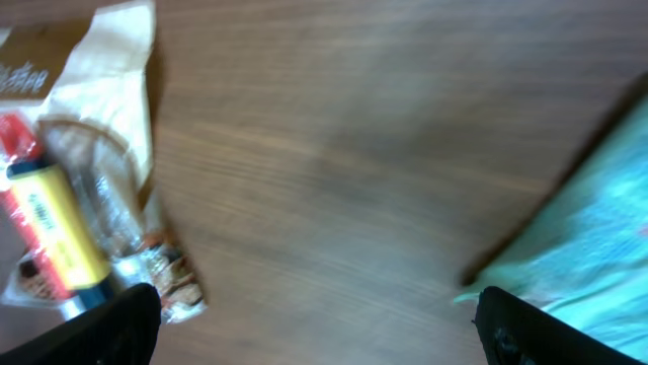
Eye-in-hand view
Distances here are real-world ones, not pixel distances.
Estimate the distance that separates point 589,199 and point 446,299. The distance is about 8.9 cm.
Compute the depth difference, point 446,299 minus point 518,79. Close to 4.4 cm.
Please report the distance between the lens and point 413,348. The camera is 19.9 cm from point 413,348.
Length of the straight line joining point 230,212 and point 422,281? About 12.4 cm apart.
